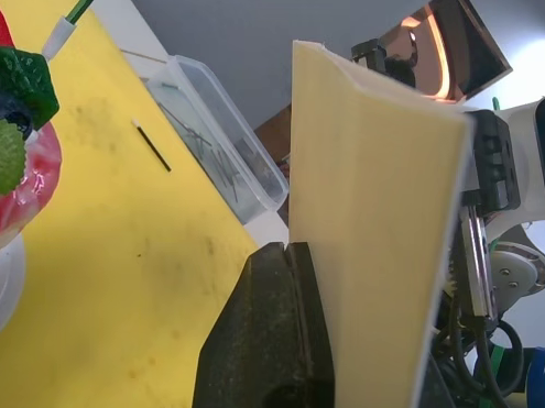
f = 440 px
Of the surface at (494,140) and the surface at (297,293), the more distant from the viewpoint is the surface at (494,140).
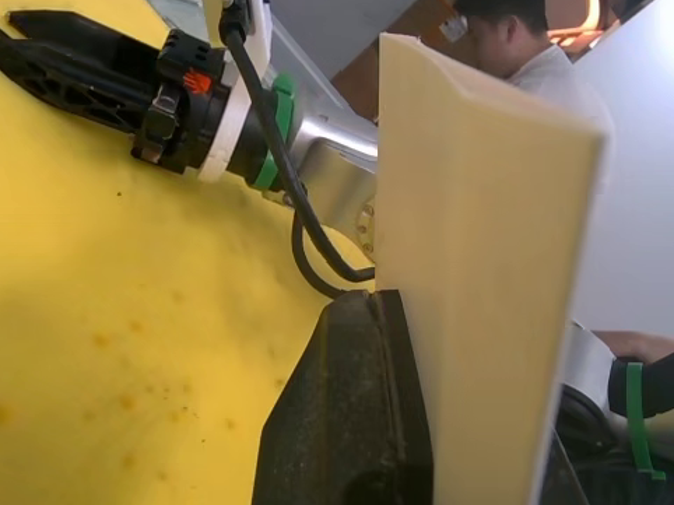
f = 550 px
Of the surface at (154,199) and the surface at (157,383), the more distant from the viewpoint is the surface at (154,199).
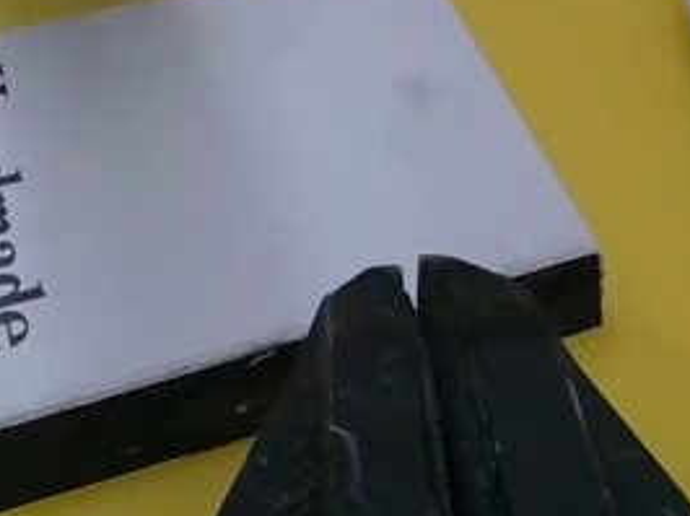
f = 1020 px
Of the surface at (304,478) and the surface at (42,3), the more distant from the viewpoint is the surface at (42,3).
